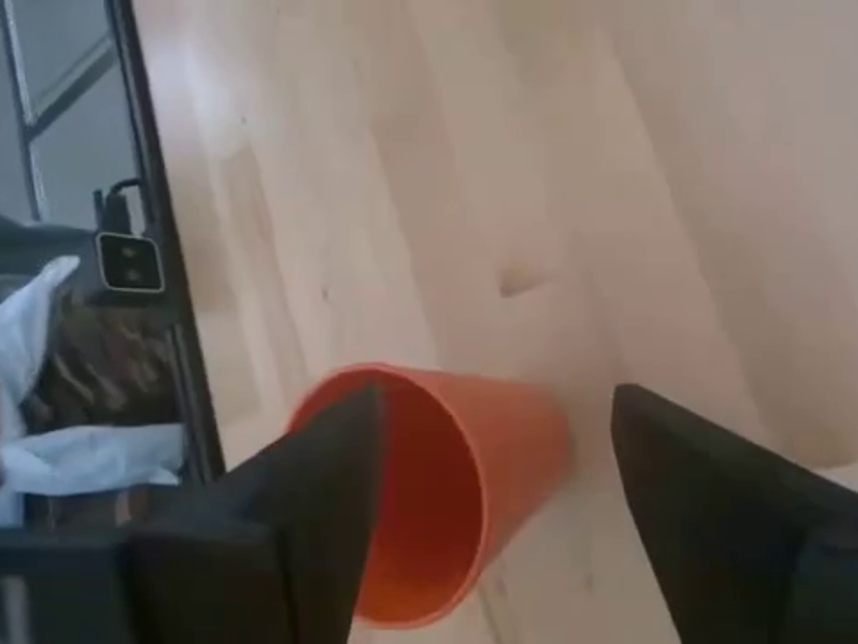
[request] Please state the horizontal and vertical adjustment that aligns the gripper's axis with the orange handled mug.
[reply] Left 0.003 m and down 0.037 m.
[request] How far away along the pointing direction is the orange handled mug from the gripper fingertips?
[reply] Approx. 0.052 m.
